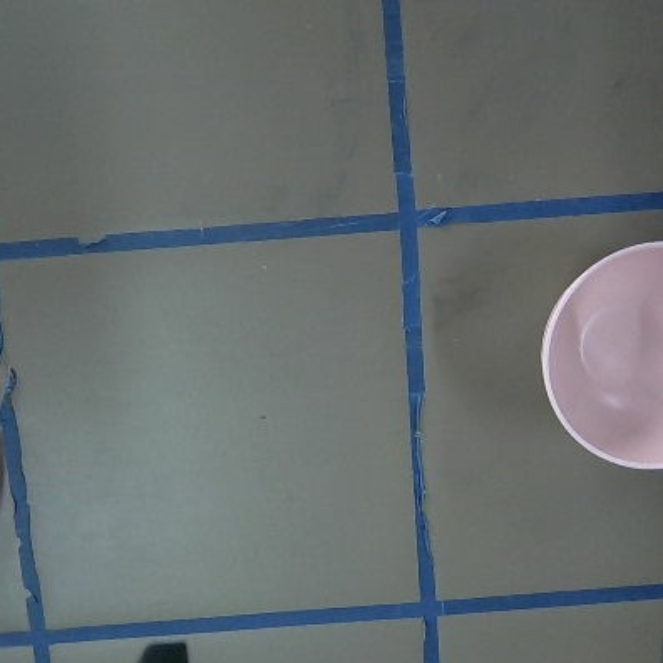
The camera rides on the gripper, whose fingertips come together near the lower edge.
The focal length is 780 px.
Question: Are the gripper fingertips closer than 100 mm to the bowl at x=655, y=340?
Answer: no

